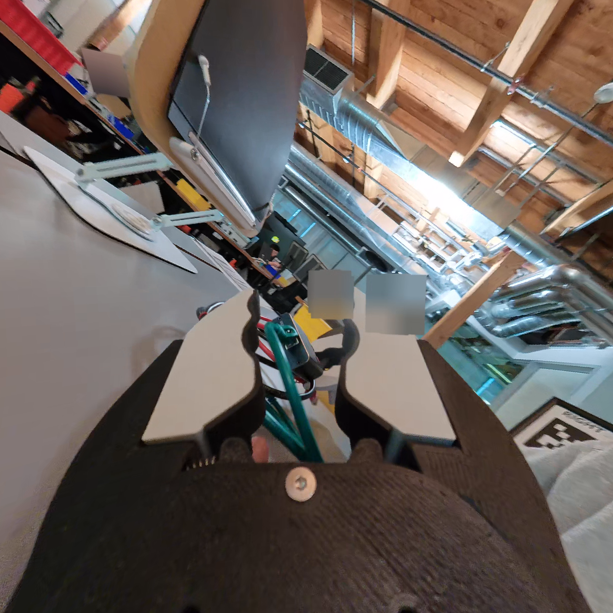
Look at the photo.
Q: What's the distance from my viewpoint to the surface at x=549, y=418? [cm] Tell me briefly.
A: Depth: 85.7 cm.
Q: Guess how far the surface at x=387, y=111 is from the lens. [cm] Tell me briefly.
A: That's 339.1 cm.
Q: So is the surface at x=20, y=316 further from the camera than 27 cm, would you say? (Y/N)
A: N
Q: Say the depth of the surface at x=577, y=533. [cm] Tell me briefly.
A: Looks like 31.0 cm.
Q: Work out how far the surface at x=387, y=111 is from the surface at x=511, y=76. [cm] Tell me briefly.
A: roughly 172.8 cm
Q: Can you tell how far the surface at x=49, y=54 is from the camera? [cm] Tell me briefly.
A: Approximately 112.1 cm.
